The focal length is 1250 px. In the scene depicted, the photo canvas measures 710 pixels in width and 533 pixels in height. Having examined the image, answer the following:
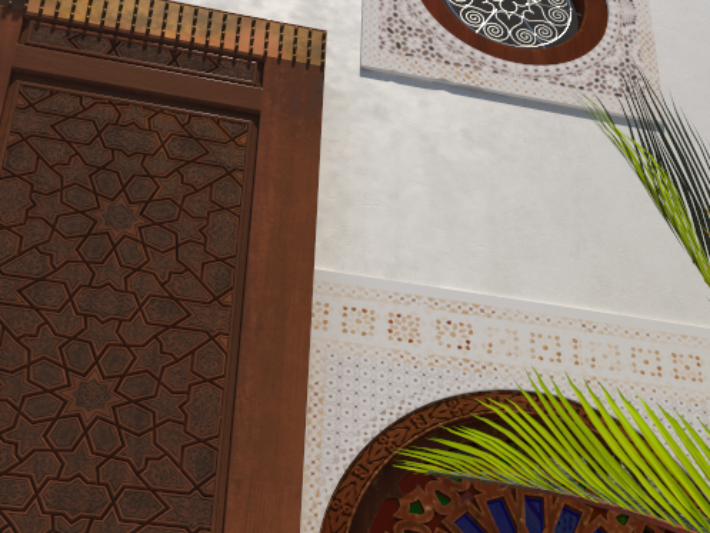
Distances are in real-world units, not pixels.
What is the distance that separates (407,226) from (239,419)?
0.50 meters

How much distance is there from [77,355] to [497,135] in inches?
34.2

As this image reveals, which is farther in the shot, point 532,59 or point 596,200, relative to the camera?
point 532,59

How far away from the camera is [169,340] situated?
174 centimetres

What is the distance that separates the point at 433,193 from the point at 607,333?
37cm

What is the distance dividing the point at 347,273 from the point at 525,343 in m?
0.30

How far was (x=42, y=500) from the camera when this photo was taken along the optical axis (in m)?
1.57

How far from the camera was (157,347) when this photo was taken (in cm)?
173

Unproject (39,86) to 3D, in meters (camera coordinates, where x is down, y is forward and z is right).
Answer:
(-0.27, 1.95, -0.47)

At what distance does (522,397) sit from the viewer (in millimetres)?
1884

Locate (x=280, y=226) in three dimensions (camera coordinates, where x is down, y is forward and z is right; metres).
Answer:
(-0.06, 1.89, -0.11)

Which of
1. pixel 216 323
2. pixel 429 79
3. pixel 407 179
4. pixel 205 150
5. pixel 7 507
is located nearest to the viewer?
pixel 7 507

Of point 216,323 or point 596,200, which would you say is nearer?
point 216,323

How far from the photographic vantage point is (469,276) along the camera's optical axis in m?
2.00

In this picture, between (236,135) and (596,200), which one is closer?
(236,135)

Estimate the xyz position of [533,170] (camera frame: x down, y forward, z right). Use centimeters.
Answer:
(-16, 217, 31)

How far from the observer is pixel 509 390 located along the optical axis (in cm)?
189

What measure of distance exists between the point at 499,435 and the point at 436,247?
336mm

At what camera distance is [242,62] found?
2072 mm

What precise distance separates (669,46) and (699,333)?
2.20ft

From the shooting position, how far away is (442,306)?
6.40ft

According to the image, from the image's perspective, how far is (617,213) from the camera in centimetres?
215

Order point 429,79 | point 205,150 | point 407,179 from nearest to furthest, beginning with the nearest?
point 205,150 → point 407,179 → point 429,79
